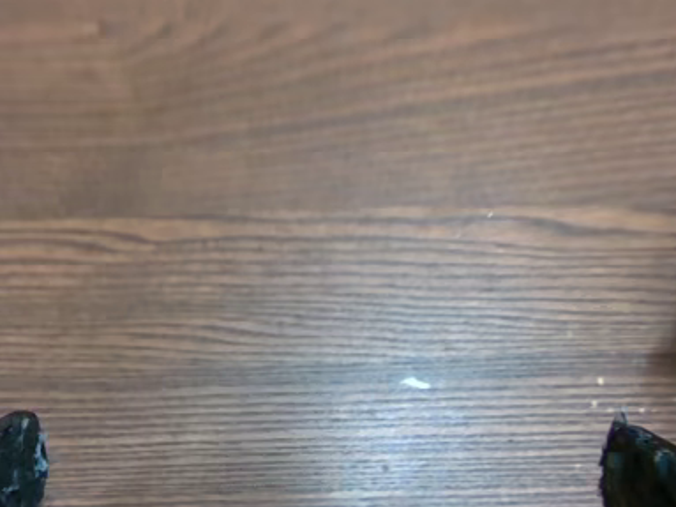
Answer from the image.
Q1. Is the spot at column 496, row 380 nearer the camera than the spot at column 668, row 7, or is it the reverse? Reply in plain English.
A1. In this photo, of the spot at column 496, row 380 and the spot at column 668, row 7, the one closer to the camera is the spot at column 496, row 380.

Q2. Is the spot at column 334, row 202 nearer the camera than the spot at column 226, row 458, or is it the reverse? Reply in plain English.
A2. In this photo, of the spot at column 334, row 202 and the spot at column 226, row 458, the one closer to the camera is the spot at column 226, row 458.

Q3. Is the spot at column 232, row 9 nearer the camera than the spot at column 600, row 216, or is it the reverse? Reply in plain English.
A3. In this photo, of the spot at column 232, row 9 and the spot at column 600, row 216, the one closer to the camera is the spot at column 600, row 216.

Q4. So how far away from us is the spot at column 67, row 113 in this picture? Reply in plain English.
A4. The spot at column 67, row 113 sits 28.6 centimetres from the camera.

